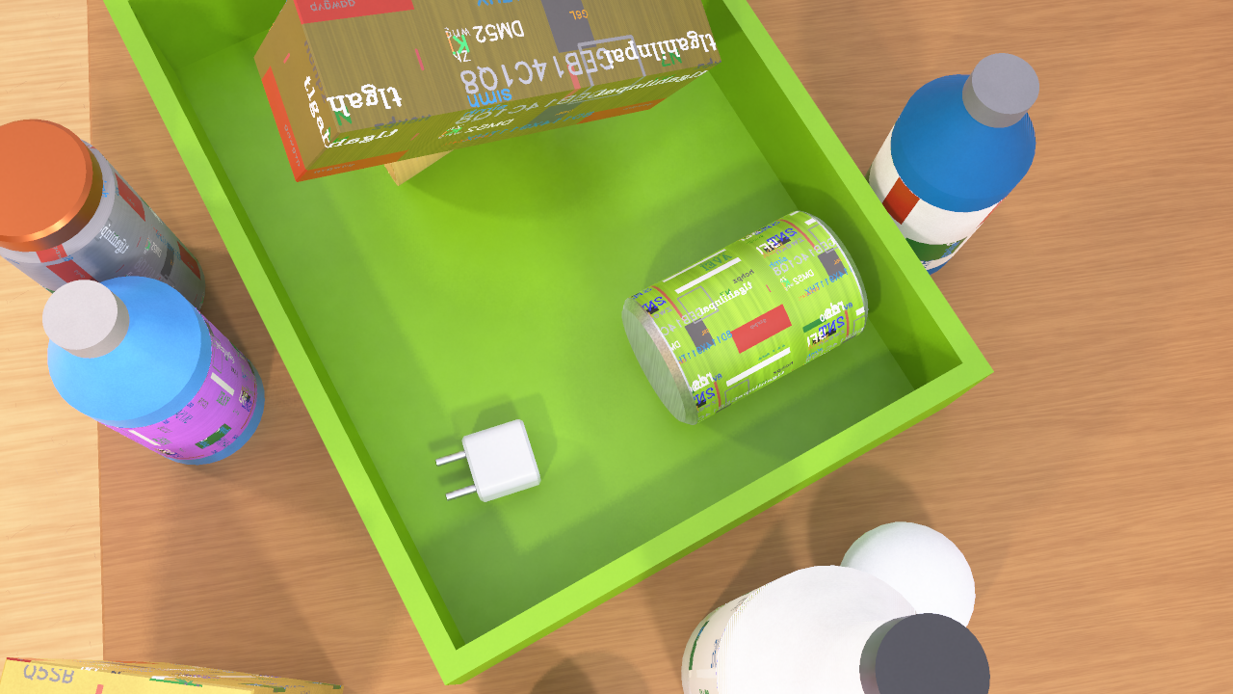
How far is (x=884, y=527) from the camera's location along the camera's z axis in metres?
0.559

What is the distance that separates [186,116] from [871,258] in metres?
0.362

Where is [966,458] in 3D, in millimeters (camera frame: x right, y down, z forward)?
(191, 61, 616)

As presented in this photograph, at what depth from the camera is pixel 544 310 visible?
62.8 centimetres

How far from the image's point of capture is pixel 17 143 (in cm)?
48.3

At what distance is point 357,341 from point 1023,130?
35.8 centimetres

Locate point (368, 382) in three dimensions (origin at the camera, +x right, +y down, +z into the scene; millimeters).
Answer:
(-135, 19, 613)

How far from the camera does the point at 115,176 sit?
505 mm

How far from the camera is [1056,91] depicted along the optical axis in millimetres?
682

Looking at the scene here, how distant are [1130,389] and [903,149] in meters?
0.211

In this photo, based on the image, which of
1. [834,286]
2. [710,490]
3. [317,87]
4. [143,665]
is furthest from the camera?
[710,490]

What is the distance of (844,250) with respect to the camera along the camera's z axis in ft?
1.860

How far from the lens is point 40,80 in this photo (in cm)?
146.1

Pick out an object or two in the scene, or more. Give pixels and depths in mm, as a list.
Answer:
- jar (81, 216): 481 mm

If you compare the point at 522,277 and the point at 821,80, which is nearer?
the point at 522,277

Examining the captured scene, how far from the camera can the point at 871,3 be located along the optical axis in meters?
0.694

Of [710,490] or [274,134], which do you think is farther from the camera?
[274,134]

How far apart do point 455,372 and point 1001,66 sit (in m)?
0.316
